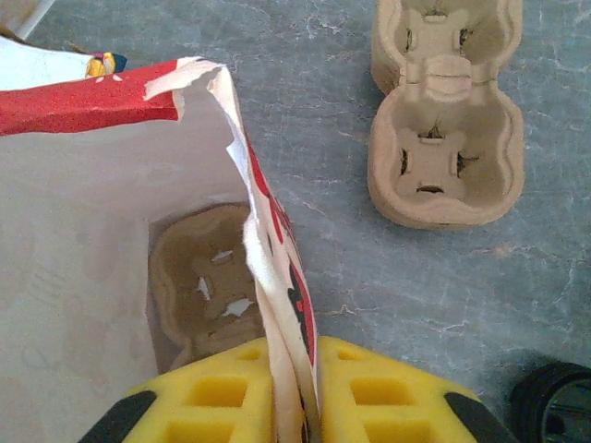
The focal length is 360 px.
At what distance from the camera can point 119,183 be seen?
0.200 metres

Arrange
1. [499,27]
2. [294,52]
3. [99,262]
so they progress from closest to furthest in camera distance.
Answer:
[99,262] < [499,27] < [294,52]

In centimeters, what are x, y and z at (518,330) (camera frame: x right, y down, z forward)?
(19.1, 9.8, 31.1)

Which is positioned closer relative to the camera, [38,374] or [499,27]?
[38,374]

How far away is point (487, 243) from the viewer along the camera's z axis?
0.327m

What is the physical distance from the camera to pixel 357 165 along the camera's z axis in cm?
34.8

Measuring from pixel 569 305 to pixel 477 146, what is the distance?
0.551 feet

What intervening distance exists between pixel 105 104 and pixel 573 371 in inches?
13.28

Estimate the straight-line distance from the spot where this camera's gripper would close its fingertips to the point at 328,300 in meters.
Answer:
0.237

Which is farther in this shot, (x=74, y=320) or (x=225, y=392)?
(x=74, y=320)

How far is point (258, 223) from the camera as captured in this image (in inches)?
2.72

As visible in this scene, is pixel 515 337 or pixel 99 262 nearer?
pixel 99 262

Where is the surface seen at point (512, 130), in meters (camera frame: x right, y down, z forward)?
(0.153, -0.063, 0.256)

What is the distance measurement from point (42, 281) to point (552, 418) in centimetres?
35.4

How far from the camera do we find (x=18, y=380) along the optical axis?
161 millimetres

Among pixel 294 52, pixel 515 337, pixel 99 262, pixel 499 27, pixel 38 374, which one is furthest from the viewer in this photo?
pixel 294 52

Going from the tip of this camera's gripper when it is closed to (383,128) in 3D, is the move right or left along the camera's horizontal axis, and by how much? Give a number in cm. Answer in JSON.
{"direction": "right", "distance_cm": 6.1}

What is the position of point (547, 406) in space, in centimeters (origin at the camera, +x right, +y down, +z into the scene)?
(17.8, 13.5, 25.7)

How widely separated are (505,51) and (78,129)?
28.4 centimetres

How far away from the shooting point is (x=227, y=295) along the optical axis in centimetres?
31.1

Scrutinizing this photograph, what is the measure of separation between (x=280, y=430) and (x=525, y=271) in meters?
0.328

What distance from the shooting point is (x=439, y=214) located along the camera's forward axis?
25.3 cm

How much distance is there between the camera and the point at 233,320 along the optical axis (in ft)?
0.995

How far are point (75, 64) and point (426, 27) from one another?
301 millimetres

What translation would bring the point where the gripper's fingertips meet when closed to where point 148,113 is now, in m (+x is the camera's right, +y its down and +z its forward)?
(-0.043, -0.065, 0.009)

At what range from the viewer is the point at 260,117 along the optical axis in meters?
0.363

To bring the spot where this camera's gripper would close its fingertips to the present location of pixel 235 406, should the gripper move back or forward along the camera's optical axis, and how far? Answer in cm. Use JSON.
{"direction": "back", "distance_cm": 2.2}
